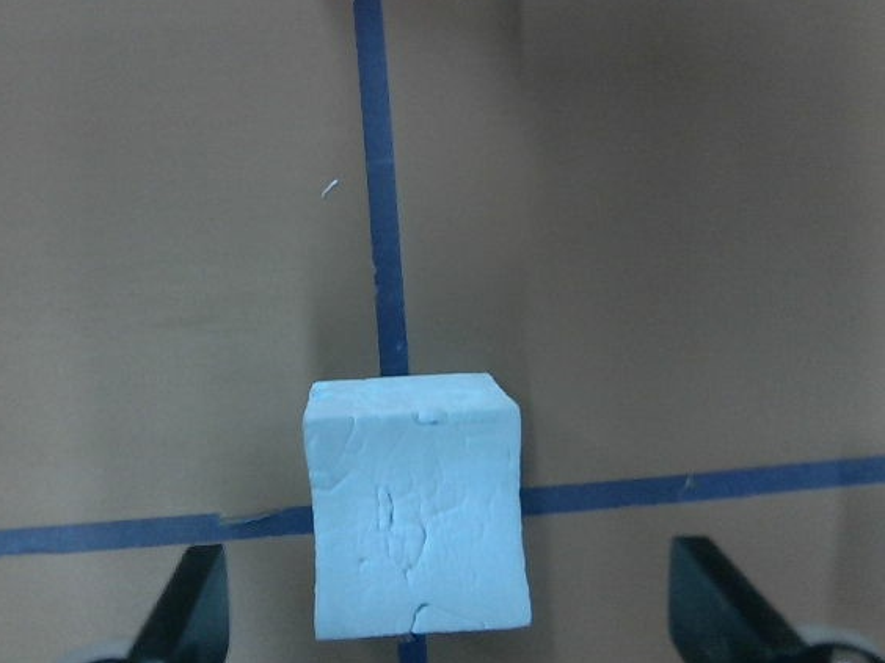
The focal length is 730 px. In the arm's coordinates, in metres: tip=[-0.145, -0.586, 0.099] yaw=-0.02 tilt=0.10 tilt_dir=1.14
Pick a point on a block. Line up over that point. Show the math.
Block: pixel (411, 456)
Going straight down, the gripper lands at: (430, 509)
Error right in the image: about -0.004 m
Error up in the image: about 0.014 m
Image right, in the arm's axes = (cos(yaw), sin(yaw)) = (cos(-0.02), sin(-0.02)) = (1.000, -0.020)
Image up, in the arm's axes = (-sin(yaw), cos(yaw)) = (0.020, 1.000)
Move = error right * image right + error up * image up = -0.004 * (1.000, -0.020) + 0.014 * (0.020, 1.000) = (-0.004, 0.014) m
Target = tip + move = (-0.145, -0.586) + (-0.004, 0.014) = (-0.149, -0.572) m
Length of the move = sqrt((-0.004)^2 + 0.014^2) = 0.015 m
Lined up already (within 0.02 m)? 0.015 < 0.02, so yes
